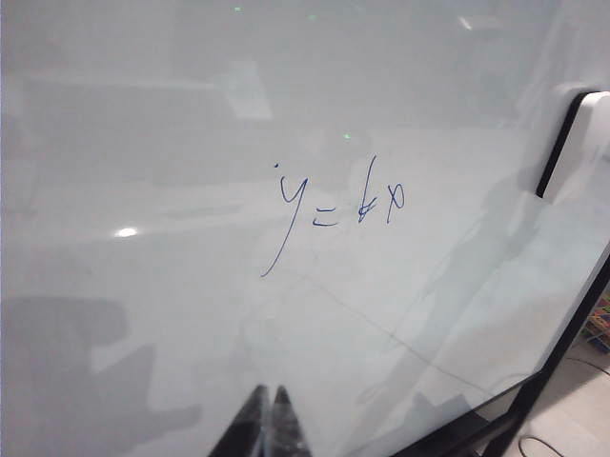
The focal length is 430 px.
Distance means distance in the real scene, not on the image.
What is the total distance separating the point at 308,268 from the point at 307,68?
143 mm

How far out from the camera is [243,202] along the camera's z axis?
0.882 ft

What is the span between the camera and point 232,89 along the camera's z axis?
0.235 metres

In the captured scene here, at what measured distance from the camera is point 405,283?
15.94 inches

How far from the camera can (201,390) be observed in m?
0.316

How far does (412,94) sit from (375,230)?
0.107 meters

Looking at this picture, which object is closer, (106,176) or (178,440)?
(106,176)

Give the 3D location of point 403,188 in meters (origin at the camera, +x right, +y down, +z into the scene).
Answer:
(0.072, -0.033, 0.345)

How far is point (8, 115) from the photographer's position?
188 mm

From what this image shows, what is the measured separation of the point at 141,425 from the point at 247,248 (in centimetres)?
14.3

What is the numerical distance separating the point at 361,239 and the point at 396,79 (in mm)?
121

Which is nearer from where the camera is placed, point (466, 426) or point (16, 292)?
point (16, 292)

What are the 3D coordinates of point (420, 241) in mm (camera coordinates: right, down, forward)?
(97, 11, 389)

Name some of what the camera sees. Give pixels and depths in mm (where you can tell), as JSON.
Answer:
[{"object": "writing", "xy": [326, 210], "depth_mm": 310}, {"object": "whiteboard eraser", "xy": [582, 143]}]

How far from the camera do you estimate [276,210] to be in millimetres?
286

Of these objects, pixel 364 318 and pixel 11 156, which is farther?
pixel 364 318

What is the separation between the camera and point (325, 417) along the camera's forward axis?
0.426 m

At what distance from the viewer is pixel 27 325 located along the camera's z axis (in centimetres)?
22.8
